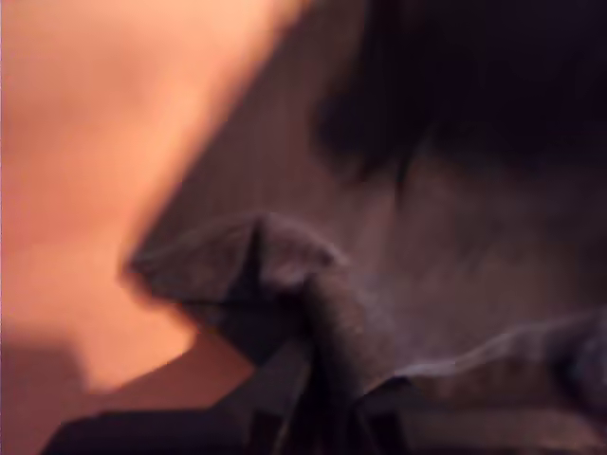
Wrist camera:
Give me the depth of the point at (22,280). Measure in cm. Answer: 15.6 cm
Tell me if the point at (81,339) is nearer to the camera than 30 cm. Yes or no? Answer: yes
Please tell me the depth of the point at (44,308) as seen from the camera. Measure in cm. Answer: 15.5 cm
